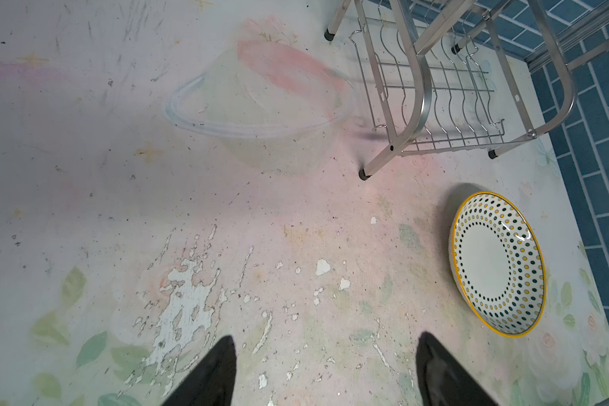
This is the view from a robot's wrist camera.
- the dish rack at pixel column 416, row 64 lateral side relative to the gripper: right
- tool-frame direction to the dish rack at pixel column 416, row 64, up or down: up
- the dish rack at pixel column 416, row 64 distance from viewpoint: 26 centimeters
